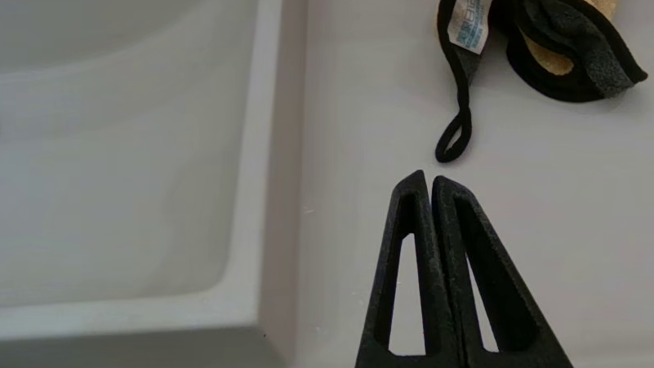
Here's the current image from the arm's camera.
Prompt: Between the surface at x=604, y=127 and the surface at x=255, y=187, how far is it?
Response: 219 mm

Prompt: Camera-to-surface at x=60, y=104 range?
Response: 456 mm

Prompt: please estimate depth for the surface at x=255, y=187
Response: 261 mm

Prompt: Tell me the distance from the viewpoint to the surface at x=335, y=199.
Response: 314 mm

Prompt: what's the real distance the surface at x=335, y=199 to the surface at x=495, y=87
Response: 133 mm

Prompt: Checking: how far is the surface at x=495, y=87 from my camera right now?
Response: 344 mm

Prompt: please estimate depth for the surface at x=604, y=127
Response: 314 mm

